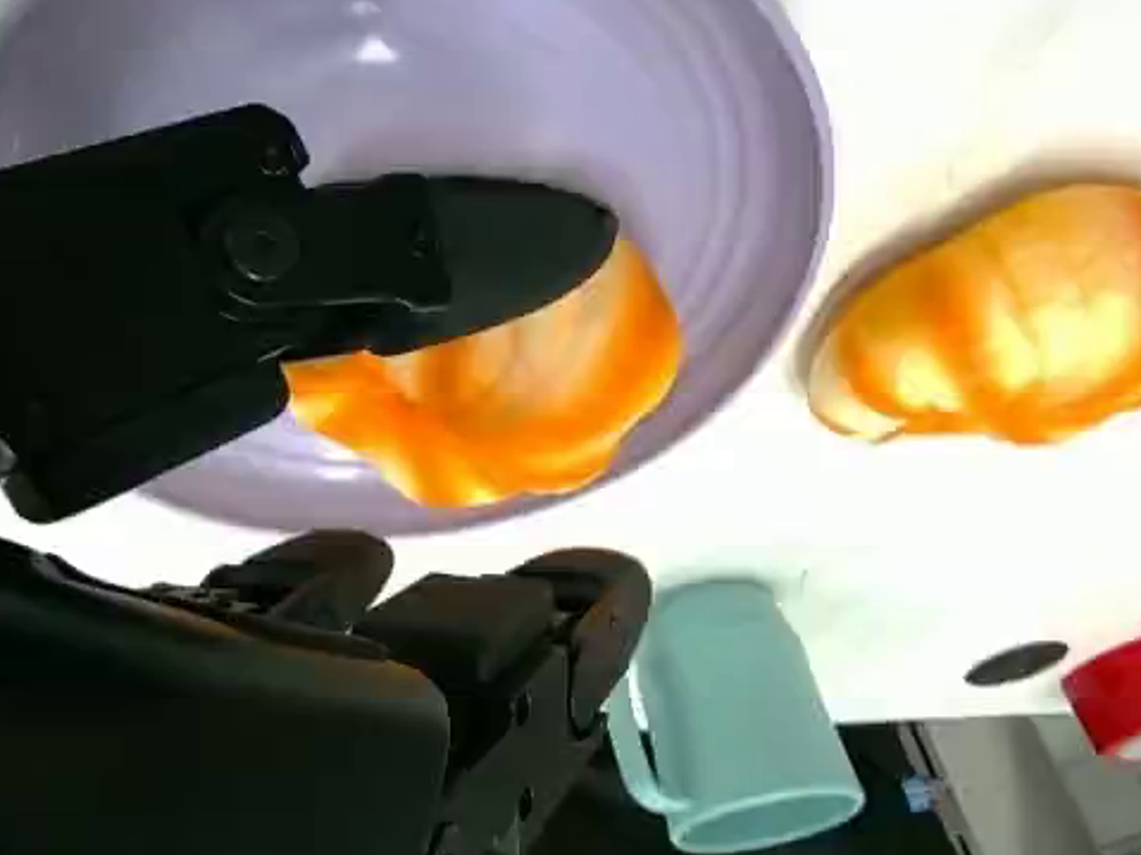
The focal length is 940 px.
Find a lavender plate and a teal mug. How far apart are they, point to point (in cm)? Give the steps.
Lavender plate: at (575, 41), depth ≈ 19.2 cm
Teal mug: at (756, 772), depth ≈ 35.3 cm
Gap in the image plane ≈ 22.0 cm
Depth gap = 35.3 - 19.2 = 16.1 cm
Straight-line distance = √(gap in the image plane² + depth gap²) = √(22.0² + 16.1²) = 27.3 cm
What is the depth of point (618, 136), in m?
0.21
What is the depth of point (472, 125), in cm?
20.6
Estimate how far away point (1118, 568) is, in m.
0.45
